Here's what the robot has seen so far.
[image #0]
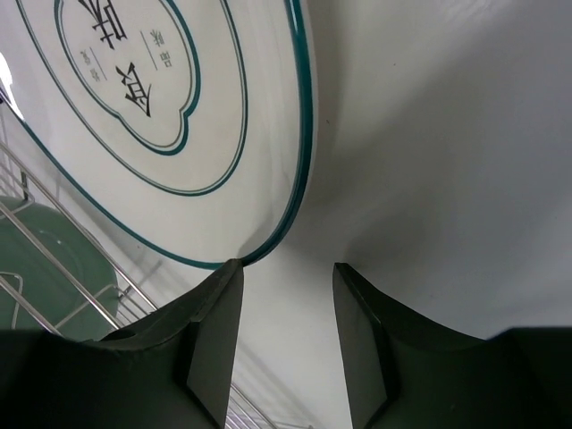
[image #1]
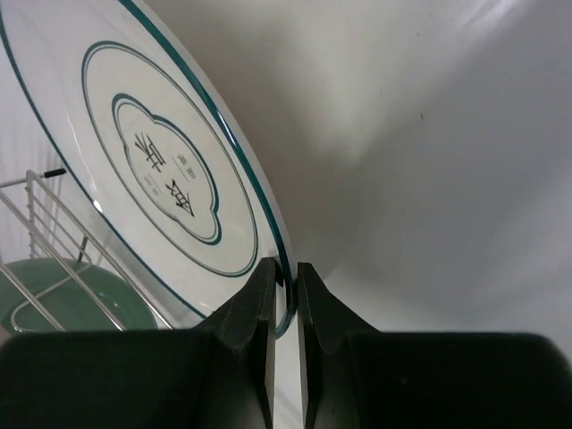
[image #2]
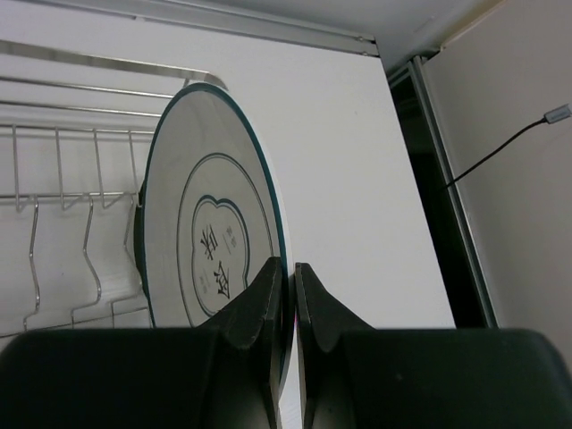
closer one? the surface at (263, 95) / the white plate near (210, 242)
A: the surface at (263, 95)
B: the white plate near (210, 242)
B

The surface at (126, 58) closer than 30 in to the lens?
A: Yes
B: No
A

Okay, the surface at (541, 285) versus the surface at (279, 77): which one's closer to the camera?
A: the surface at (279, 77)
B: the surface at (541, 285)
A

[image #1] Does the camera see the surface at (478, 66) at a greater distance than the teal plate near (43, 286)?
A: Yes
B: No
B

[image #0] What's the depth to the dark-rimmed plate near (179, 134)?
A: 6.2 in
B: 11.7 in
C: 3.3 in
A

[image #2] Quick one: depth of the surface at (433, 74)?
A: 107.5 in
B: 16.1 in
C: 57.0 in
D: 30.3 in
D

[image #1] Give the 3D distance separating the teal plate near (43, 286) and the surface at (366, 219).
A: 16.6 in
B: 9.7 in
B

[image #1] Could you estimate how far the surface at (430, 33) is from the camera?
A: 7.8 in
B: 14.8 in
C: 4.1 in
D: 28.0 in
C

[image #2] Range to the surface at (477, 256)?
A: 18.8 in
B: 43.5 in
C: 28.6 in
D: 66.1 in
C

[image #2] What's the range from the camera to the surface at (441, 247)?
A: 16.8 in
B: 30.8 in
B

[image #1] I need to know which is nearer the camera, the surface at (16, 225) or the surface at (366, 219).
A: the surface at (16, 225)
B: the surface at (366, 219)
B

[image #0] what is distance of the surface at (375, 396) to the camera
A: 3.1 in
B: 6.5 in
A

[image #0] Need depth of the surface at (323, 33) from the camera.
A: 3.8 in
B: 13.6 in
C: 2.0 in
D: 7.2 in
A

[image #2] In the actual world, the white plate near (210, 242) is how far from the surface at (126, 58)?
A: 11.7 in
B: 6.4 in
A

